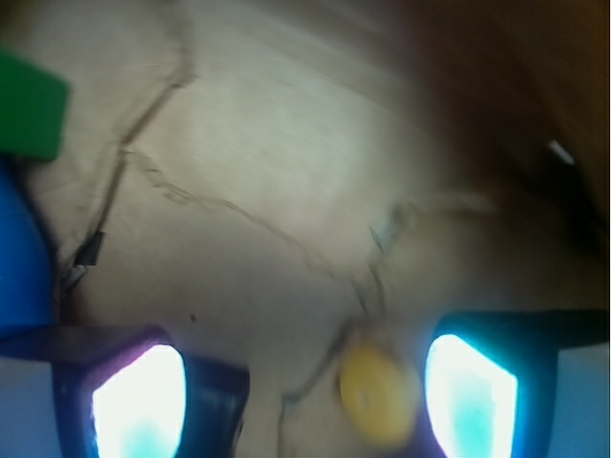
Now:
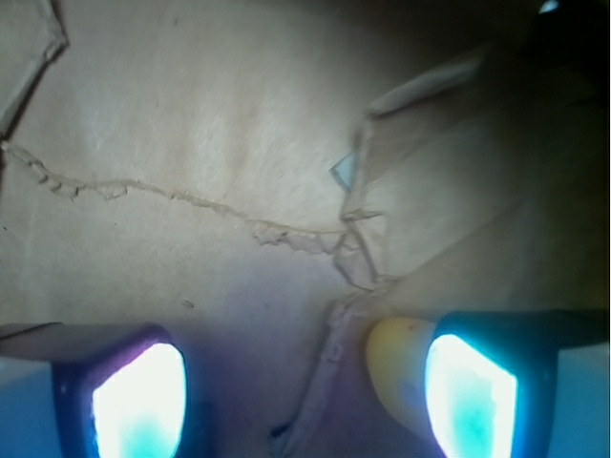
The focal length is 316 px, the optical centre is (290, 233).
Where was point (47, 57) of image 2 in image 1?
[175, 81]
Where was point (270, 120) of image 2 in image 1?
[339, 183]
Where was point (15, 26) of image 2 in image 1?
[147, 38]
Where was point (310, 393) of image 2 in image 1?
[318, 377]
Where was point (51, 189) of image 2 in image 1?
[163, 193]
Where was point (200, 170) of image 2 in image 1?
[280, 207]
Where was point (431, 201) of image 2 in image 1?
[434, 268]
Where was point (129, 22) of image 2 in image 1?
[249, 73]
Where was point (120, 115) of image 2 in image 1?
[229, 150]
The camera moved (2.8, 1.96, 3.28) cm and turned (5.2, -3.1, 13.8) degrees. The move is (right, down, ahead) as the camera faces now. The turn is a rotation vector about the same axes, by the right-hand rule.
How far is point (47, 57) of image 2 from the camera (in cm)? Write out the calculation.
Same point in image 1: (175, 81)
Lens distortion: too large to triangulate
Depth ≈ 8.9 cm
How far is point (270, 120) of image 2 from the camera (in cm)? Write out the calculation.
Same point in image 1: (339, 183)
Lens distortion: small
With the camera's turn undone = (339, 183) rotated by (-5.2, 3.1, -13.8) degrees = (346, 199)
Parallax in y = 199 - 120 = 79 px
Pixels from centre = 199 - 233 = -34 px
Depth = (focal length × move down - pixels from centre × move ahead) / parallax = (316 × 1.96 - (-34) × 3.28) / 79 = (619.36 - (-111.52)) / 79 = 730.88 / 79 = 9.3 cm
